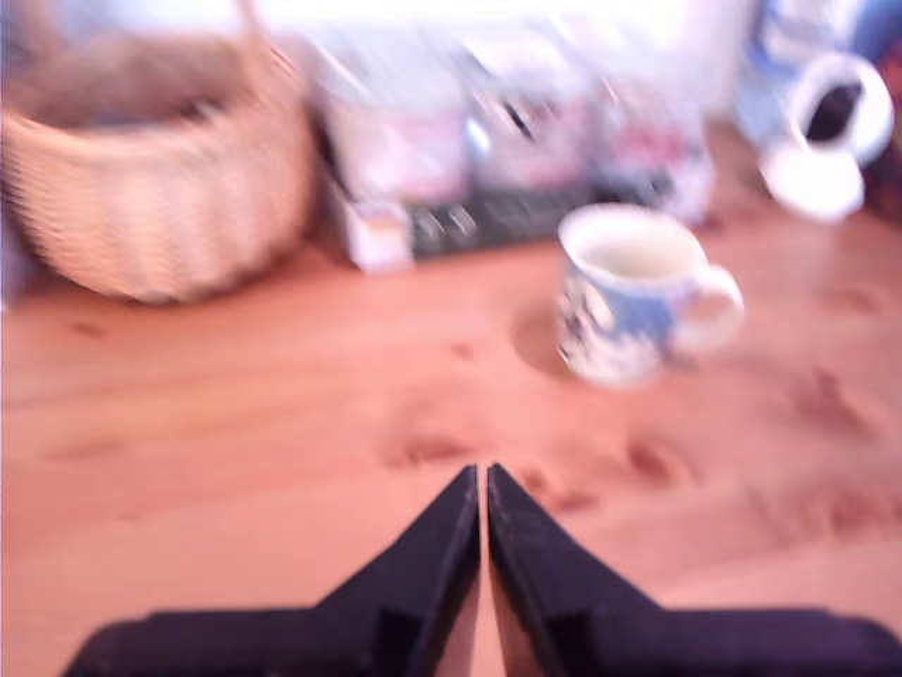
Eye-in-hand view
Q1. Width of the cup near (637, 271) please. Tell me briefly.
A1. That'd be about 10.5 centimeters.

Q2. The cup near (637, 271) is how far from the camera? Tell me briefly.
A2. Depth: 42.5 centimeters.

